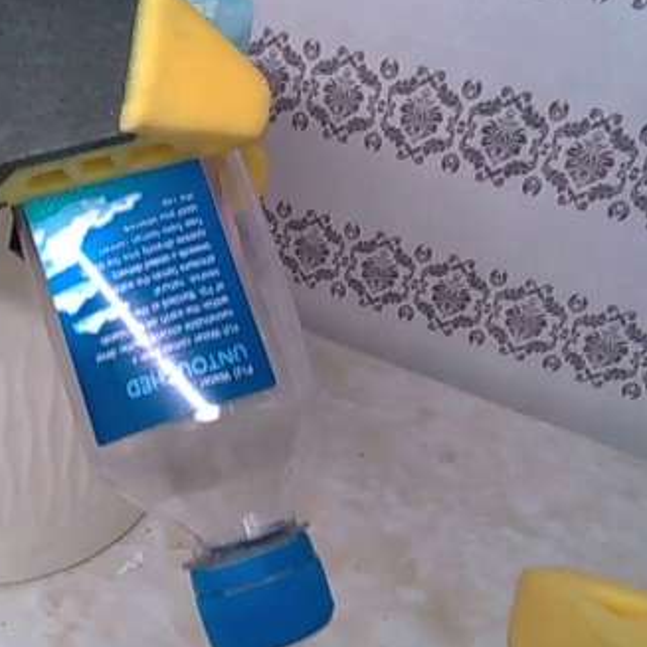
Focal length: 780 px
How far laterally do the gripper fingers have to travel to be aligned with the blue label seen at (163, 335) (m)? Answer in JSON. Positive means right.
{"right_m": -0.013}

How far laterally do the gripper fingers have to travel to be aligned with the bottle seen at (167, 295) (m)? Answer in JSON. Count right as positive.
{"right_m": -0.012}

How far forward of the tool tip is the bottle seen at (167, 295), along the tool axis (m)? Answer in JSON.
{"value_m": 0.082}

